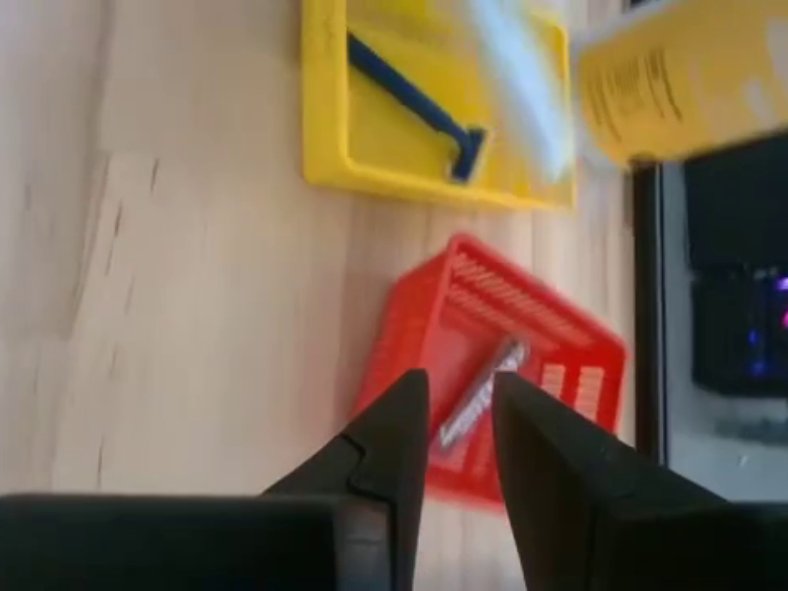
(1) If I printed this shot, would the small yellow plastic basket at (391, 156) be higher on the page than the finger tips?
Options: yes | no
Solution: yes
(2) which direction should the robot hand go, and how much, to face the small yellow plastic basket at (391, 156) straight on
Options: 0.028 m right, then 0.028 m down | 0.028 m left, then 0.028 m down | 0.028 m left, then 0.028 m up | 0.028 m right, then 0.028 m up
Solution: 0.028 m left, then 0.028 m up
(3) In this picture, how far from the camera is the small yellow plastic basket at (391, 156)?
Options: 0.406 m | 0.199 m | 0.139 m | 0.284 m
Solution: 0.284 m
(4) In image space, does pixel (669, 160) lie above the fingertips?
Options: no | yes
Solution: yes
